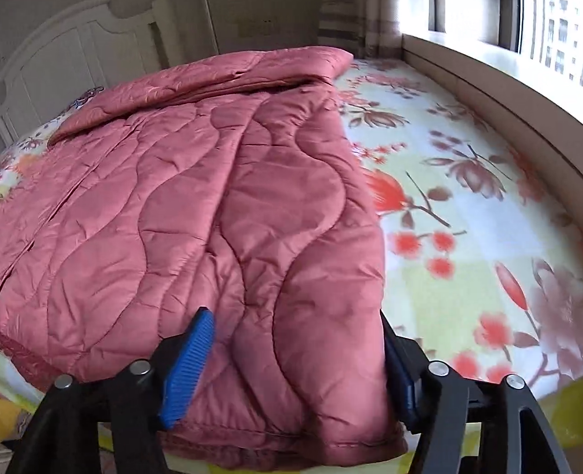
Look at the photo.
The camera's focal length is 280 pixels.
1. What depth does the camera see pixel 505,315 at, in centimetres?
11.1 centimetres
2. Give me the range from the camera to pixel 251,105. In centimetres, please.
25.8 centimetres
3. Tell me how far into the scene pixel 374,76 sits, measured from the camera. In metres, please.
0.387 metres
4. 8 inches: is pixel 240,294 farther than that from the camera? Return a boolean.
False
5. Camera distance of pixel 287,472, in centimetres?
8.6 centimetres
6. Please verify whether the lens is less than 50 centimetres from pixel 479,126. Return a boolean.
True
